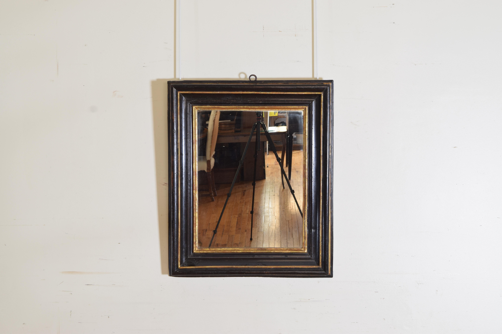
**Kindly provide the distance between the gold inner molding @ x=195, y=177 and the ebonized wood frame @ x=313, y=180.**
I'd say 0.5 m.

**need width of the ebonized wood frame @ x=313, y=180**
About 0.6 m.

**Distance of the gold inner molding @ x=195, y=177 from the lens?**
Maybe 1.3 m.

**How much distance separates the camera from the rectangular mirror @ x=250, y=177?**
It's about 1.3 m away.

